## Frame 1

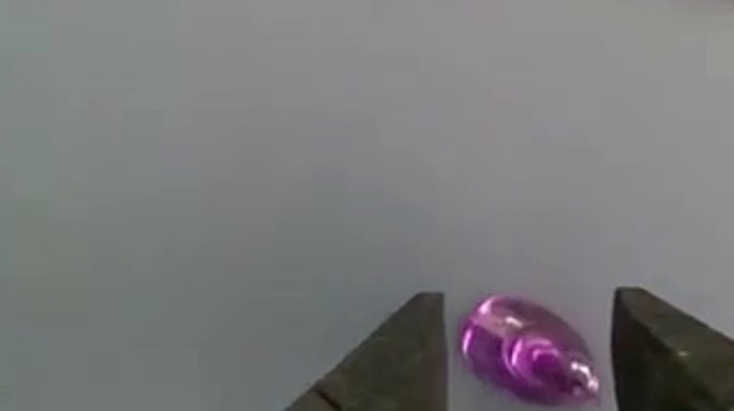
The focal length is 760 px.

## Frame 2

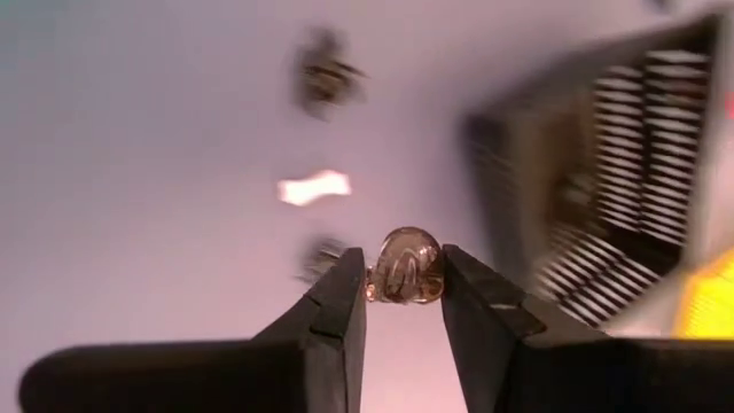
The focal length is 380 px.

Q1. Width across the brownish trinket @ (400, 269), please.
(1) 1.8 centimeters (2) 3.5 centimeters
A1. (1)

